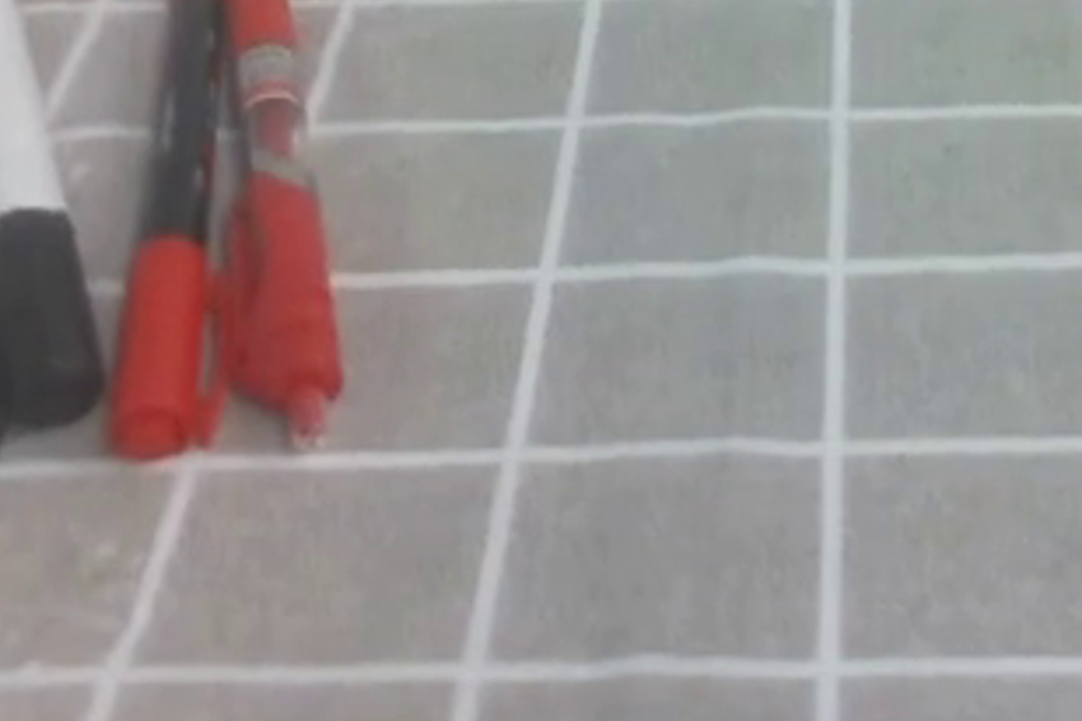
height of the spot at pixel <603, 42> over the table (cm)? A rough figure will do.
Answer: 0
